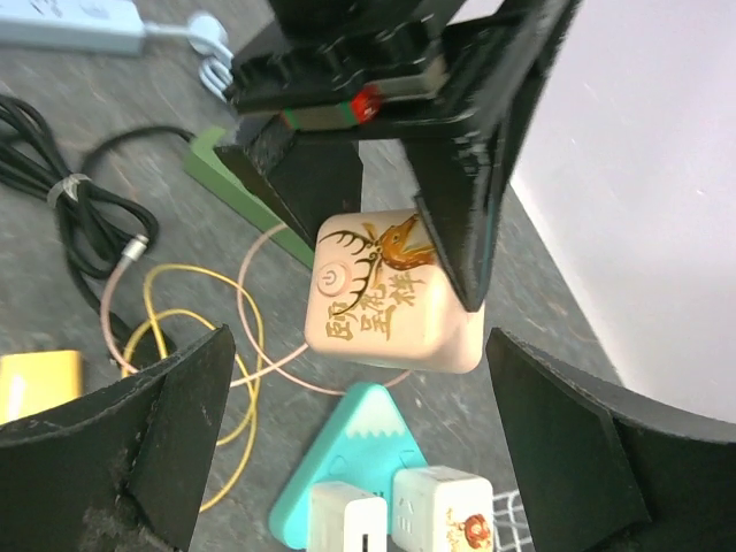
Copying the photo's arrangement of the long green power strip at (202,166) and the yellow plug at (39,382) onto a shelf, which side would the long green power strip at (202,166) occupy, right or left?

right

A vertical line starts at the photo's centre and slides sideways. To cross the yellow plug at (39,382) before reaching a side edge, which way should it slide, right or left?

left

